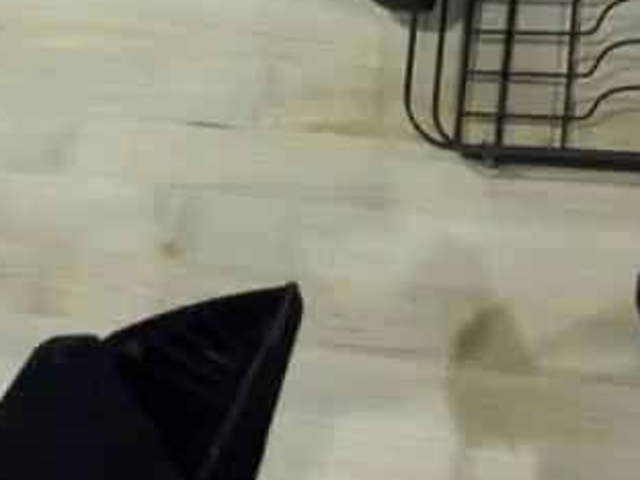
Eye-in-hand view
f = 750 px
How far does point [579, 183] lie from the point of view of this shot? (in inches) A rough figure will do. 18 inches
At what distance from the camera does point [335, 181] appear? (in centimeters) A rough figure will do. 49 centimeters
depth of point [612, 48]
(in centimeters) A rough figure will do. 45 centimeters
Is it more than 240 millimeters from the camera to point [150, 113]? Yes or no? yes
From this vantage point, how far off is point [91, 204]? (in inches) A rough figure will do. 21 inches
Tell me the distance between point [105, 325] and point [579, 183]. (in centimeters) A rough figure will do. 32 centimeters
